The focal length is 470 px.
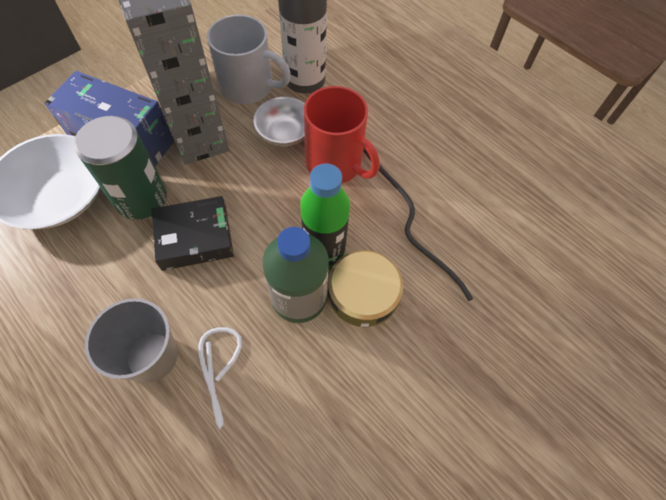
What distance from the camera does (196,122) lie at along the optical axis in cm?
58.3

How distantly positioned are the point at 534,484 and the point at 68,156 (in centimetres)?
67.2

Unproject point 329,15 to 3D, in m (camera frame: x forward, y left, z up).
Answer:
(0.785, 0.006, 0.388)

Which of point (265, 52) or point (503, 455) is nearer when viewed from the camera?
point (503, 455)

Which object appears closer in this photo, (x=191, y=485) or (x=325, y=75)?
(x=191, y=485)

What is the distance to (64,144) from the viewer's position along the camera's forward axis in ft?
2.020

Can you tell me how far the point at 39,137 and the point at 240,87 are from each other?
26.6cm

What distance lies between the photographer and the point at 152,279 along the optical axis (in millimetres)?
564

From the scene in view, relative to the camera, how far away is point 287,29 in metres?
0.615

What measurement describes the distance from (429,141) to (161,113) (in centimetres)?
36.2

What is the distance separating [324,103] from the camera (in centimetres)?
59.8

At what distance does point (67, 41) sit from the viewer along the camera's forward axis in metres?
1.791

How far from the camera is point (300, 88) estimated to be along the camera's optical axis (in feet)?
2.288

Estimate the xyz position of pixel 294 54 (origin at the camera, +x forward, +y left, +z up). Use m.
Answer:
(0.645, 0.053, 0.266)

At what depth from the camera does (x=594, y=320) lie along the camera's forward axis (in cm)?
55.6

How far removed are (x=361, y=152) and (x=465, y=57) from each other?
0.286 meters

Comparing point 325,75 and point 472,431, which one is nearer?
point 472,431
